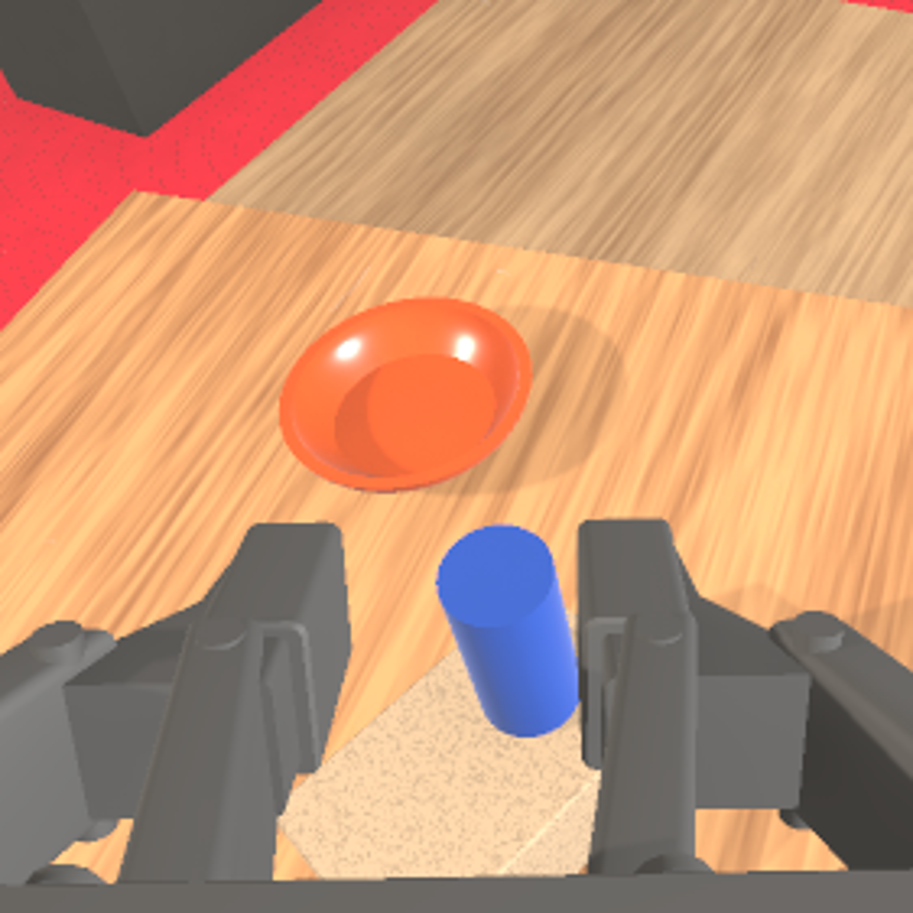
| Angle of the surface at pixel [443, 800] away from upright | 90° |
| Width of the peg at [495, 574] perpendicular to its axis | 1.8 centimeters |
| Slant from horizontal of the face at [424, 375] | 0° |
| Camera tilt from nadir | 41° |
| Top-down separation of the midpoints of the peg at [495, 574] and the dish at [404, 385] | 9.4 centimeters |
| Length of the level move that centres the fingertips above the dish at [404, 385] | 11.5 centimeters |
